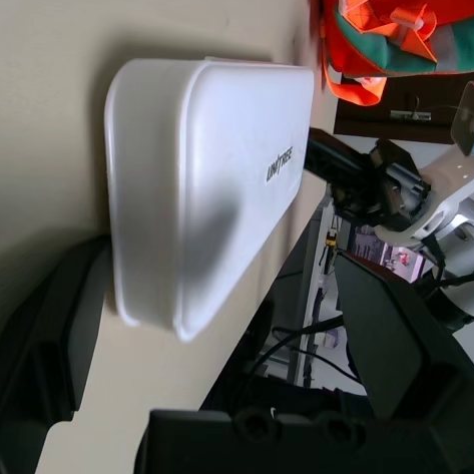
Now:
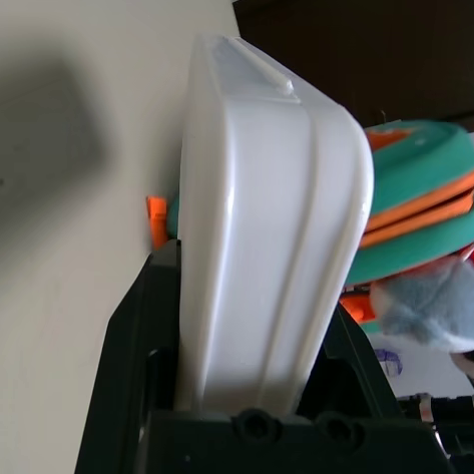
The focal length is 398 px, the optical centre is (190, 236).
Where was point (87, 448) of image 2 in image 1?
on the gripper
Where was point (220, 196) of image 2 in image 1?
moved
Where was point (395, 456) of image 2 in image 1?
on the gripper
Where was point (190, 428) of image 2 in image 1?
on the gripper
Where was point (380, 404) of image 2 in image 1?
on the gripper
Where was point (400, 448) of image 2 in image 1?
on the gripper
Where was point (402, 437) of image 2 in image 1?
on the gripper
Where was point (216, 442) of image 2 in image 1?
on the gripper
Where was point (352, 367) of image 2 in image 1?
on the gripper
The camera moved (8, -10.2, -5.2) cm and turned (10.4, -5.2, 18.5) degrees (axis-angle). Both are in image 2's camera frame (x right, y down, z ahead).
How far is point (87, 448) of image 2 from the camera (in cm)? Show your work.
Same point in image 1: it moves with the camera, so can't triangulate
Depth by eye ≈ 6.3 cm
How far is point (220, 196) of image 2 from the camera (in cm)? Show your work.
Same point in image 1: it moved, so can't triangulate
Depth by eye ≈ 6.3 cm
